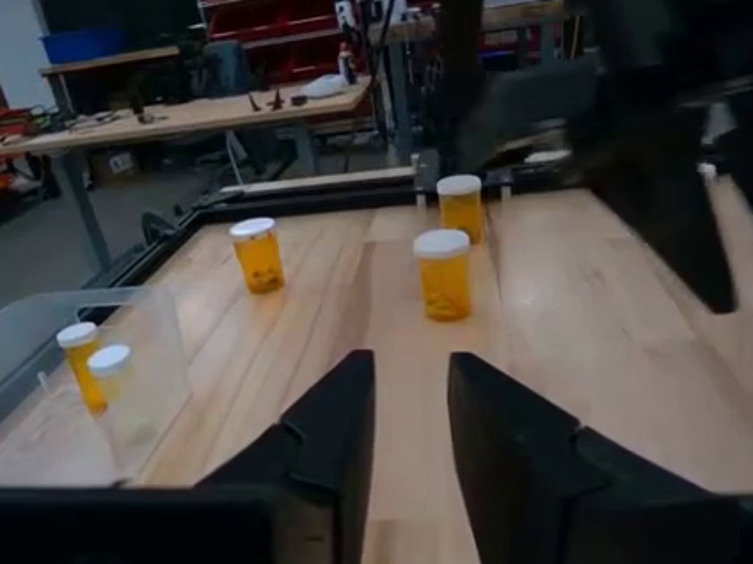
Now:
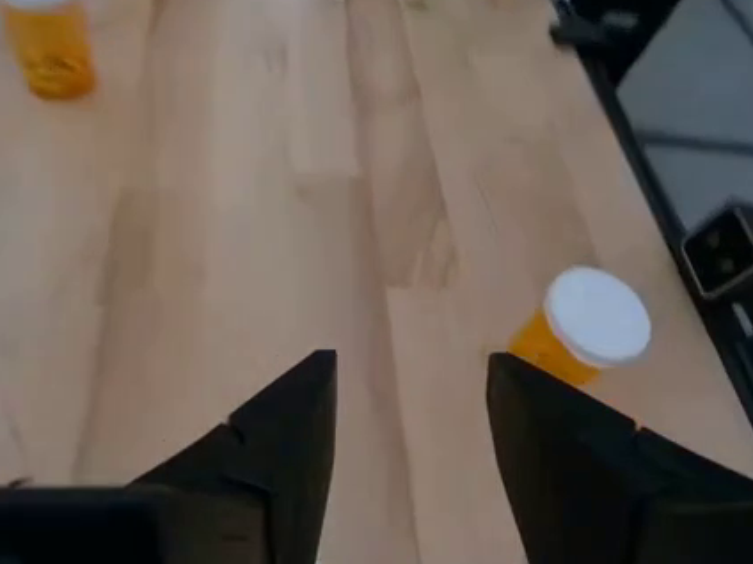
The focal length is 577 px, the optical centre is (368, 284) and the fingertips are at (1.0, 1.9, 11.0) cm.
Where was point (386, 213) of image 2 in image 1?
[735, 360]
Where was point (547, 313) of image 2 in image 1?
out of view
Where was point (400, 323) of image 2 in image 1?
out of view
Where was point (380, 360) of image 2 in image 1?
out of view
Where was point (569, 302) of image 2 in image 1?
out of view
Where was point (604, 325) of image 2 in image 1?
out of view
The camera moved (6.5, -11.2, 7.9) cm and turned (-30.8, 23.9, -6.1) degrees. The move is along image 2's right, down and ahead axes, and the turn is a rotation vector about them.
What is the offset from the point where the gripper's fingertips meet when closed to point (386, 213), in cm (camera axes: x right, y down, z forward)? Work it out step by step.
In image 1: (735, 360)
Lens distortion: small
Without the rotation = (735, 360) rotated by (30.8, -23.9, 6.1) degrees = (470, 69)
Disparity in y = 69 - 213 = -144 px
Pixels from centre = 69 - 284 = -215 px
Depth = (focal length · move down - pixels from centre · move ahead) / disparity = (577 · (-11.2) - (-215) · 7.9) / (-144) = (-6462.4 - (-1698.5)) / (-144) = -4763.9 / (-144) = 33.1 cm
Right of the camera = (x - centre x) · depth / focal length = (386 - 368) · 33.1 / 577 = 1.0 cm
Down from the camera = (y - centre y) · depth / focal length = (213 - 284) · 33.1 / 577 = -4.1 cm
Offset = (right, down, depth) - fingertips = (1.0, -4.1, 33.1) - (1.0, 1.9, 11.0) = (0.0, -6.0, 22.1) cm
Between the fingers? no
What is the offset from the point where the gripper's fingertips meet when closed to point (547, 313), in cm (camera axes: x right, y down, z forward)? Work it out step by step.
In image 1: out of view, so can't triangulate
Depth ≈ 24.4 cm
Right of the camera = (x - centre x) · depth / focal length = (547 - 368) · 24.4 / 577 = 7.6 cm
Down from the camera = (y - centre y) · depth / focal length = (313 - 284) · 24.4 / 577 = 1.2 cm
Offset = (right, down, depth) - fingertips = (7.6, 1.2, 24.4) - (1.0, 1.9, 11.0) = (6.6, -0.7, 13.4) cm
Between the fingers? no
